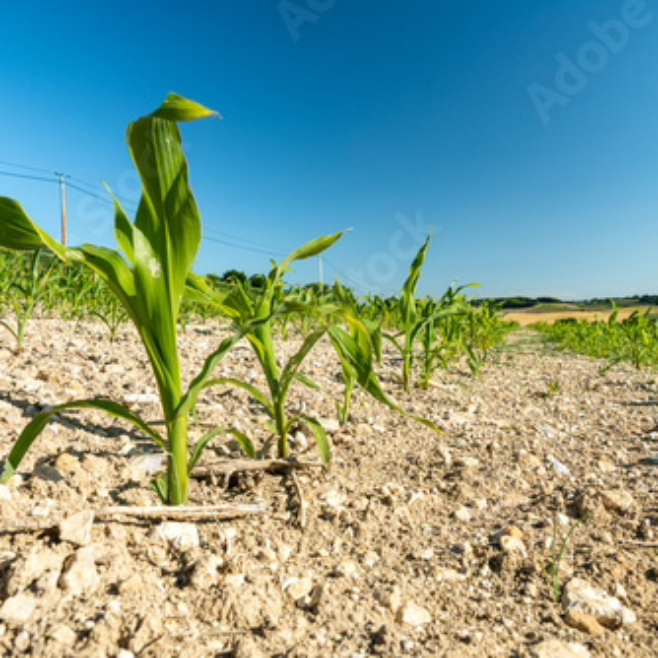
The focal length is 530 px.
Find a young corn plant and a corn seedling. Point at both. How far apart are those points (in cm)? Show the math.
Young corn plant: pixel (131, 280), depth ≈ 40.7 cm
Corn seedling: pixel (26, 298), depth ≈ 103.3 cm
Offset in the image plane ≈ 46.1 cm
Depth offset = 103.3 − 40.7 = 62.6 cm
Total distance = √(offset in the image plane² + depth offset²) = √(46.1² + 62.6²) = 77.7 cm
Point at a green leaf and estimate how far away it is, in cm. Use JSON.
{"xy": [64, 406], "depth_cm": 40.0}
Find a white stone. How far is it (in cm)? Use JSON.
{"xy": [595, 603], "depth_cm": 35.5}
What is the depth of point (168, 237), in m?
0.40
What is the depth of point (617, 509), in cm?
47.6
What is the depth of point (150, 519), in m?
0.41
